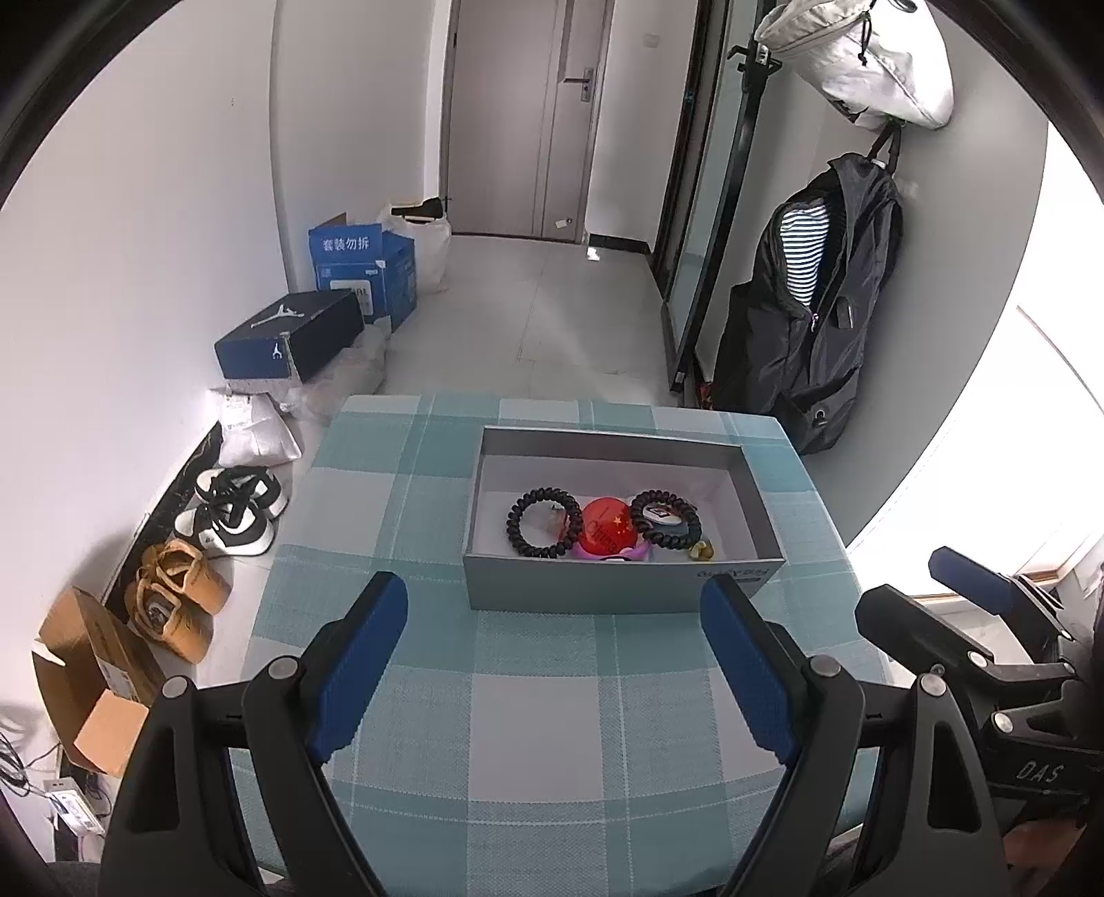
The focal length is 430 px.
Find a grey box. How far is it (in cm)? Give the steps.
Pixel: (592, 465)
Endpoints: (621, 613), (630, 434)
Size in the image = √((630 − 621)² + (613 − 434)²) = 179 px
True size ≈ 11.3 cm
Depth = focal length × true size / size in the image = 430 × 11.3 / 179 = 27.1 cm
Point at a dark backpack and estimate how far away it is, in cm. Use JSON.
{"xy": [787, 359], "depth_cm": 47.2}
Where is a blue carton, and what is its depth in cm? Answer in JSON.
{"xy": [370, 259], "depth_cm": 108.8}
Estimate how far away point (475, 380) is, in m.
1.131
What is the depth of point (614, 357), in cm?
129.6
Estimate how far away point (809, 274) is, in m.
0.398
